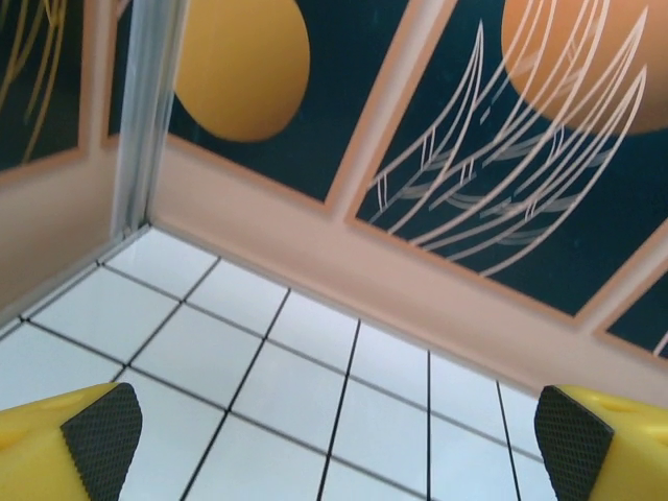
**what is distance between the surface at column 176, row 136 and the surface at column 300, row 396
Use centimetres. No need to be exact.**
35 cm.

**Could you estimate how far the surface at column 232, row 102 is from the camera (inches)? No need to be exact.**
19 in.

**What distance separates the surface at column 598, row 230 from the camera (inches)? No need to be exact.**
18 in.

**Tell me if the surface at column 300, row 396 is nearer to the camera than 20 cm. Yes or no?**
No.

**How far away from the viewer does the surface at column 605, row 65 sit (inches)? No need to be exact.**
15 in.

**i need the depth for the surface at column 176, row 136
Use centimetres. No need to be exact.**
52 cm.

